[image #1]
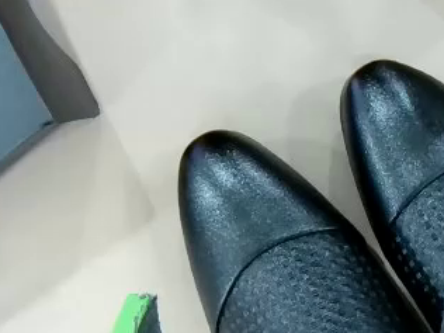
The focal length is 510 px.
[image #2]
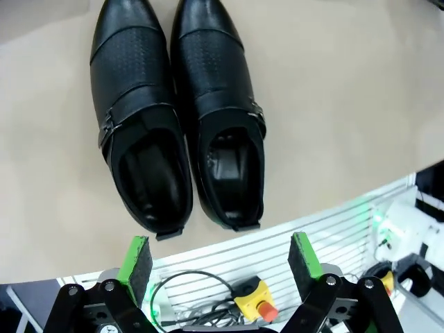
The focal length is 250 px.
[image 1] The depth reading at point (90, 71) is 282 millimetres.
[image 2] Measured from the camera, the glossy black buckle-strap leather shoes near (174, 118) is 200 millimetres away.
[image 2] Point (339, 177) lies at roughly 416 millimetres from the camera.
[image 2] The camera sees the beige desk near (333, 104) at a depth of 376 millimetres.
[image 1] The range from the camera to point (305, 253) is 189 millimetres.
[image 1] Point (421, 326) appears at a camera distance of 174 millimetres.
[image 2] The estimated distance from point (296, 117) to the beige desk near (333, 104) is 83 millimetres.
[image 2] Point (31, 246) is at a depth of 272 millimetres.
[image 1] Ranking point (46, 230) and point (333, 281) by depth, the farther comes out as point (46, 230).
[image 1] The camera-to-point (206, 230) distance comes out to 213 millimetres.
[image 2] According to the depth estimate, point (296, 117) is 357 millimetres from the camera.
